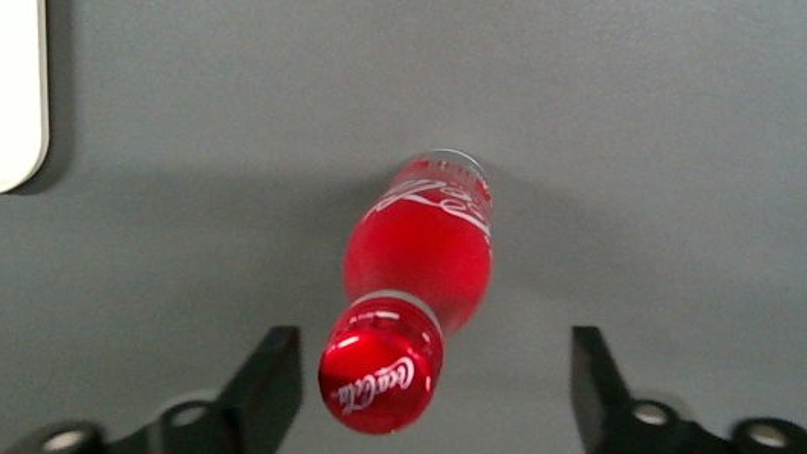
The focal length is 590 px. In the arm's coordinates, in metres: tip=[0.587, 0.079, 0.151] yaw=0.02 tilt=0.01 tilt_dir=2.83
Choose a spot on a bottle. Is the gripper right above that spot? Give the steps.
Bottle: pixel (419, 250)
Spot straight below the gripper: (428, 346)
Error right in the picture ≈ -0.004 m
Error up in the picture ≈ 0.019 m
Picture right, in the arm's axes = (cos(yaw), sin(yaw)) = (cos(0.02), sin(0.02)) = (1.000, 0.020)
Picture up, in the arm's axes = (-sin(yaw), cos(yaw)) = (-0.020, 1.000)
Move = error right × picture right + error up × picture up = -0.004 × (1.000, 0.020) + 0.019 × (-0.020, 1.000) = (-0.004, 0.019) m
New position = tip + move = (0.587, 0.079) + (-0.004, 0.019) = (0.583, 0.098) m
Length of the move = √((-0.004)² + 0.019²) = 0.019 m
Lined up (within 0.02 m)? 0.019 < 0.02, so yes
